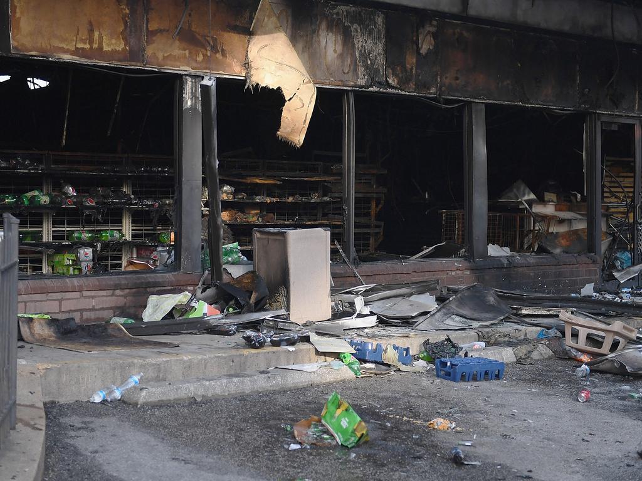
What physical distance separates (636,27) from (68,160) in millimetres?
9457

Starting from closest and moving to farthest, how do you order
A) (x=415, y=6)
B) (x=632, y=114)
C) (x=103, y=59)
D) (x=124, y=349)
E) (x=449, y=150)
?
(x=124, y=349) < (x=103, y=59) < (x=415, y=6) < (x=632, y=114) < (x=449, y=150)

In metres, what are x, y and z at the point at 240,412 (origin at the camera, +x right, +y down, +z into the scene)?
(-0.63, 1.34, 5.64)

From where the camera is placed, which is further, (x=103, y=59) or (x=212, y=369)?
(x=103, y=59)

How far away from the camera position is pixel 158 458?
4.55 metres

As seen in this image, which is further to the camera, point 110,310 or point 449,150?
point 449,150

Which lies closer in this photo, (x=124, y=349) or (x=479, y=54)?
(x=124, y=349)

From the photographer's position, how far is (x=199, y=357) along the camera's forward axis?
20.8 ft

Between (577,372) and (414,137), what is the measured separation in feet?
29.0

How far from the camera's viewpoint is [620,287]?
485 inches

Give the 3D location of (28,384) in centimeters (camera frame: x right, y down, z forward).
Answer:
(-218, 108, 538)

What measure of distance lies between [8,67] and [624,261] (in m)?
10.6

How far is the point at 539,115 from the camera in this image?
13.6 meters

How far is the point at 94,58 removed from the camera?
7.70 m

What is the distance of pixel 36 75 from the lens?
1140 cm

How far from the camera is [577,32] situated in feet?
37.2

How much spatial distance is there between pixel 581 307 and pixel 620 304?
509 millimetres

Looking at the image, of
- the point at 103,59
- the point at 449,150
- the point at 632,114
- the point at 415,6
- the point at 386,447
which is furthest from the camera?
the point at 449,150

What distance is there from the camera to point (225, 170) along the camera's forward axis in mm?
12312

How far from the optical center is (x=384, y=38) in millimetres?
9773

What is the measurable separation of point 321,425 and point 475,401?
174 cm

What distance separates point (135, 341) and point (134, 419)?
155cm

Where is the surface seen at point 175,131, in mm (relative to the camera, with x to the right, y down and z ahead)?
(-1701, -1275, 8469)
